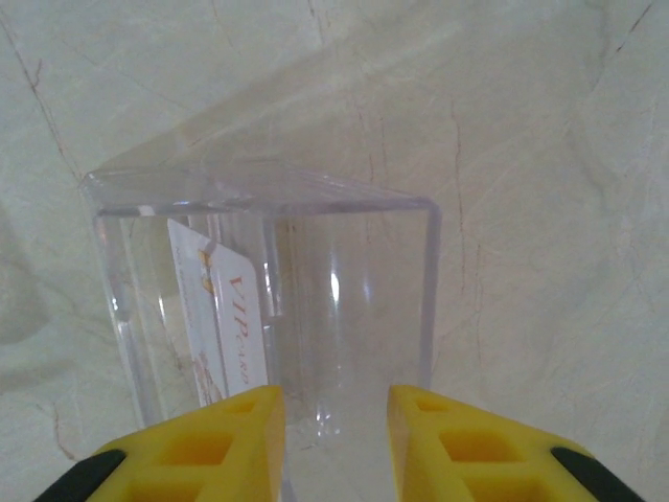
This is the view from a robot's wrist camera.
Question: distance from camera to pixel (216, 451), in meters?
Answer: Somewhere near 0.071 m.

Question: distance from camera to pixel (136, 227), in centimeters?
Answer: 12.8 cm, roughly.

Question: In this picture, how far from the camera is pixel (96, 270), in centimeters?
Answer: It's 13.0 cm away.

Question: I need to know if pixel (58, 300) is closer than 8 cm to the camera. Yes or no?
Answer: no

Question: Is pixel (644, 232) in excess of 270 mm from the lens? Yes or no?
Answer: no

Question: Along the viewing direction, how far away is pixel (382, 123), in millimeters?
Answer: Maybe 133 mm.

